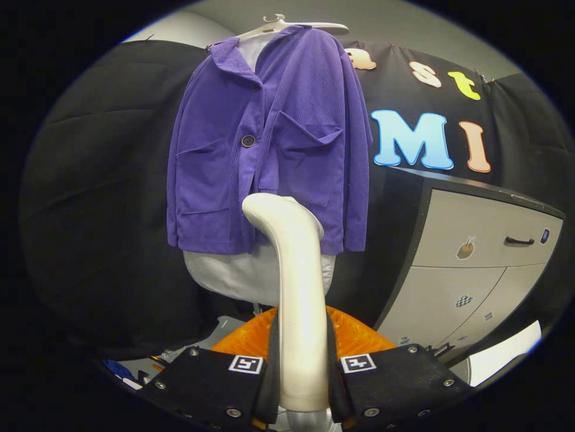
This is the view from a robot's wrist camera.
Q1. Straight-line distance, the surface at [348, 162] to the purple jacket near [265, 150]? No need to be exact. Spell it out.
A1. thirteen centimetres

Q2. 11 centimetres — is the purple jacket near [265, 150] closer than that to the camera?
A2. no

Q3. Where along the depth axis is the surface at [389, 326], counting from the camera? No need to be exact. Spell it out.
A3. thirty-three centimetres

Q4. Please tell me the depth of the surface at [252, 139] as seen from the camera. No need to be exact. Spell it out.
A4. twenty-seven centimetres

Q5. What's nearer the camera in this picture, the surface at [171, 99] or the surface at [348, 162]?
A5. the surface at [348, 162]

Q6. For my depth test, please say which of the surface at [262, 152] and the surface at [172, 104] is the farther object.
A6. the surface at [172, 104]

